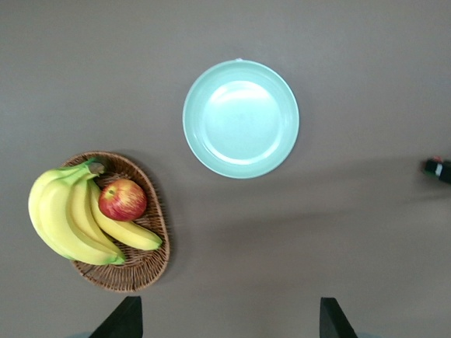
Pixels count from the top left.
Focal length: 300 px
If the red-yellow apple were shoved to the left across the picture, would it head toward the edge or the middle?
The edge.

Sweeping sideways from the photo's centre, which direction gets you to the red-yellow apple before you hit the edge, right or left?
Left.

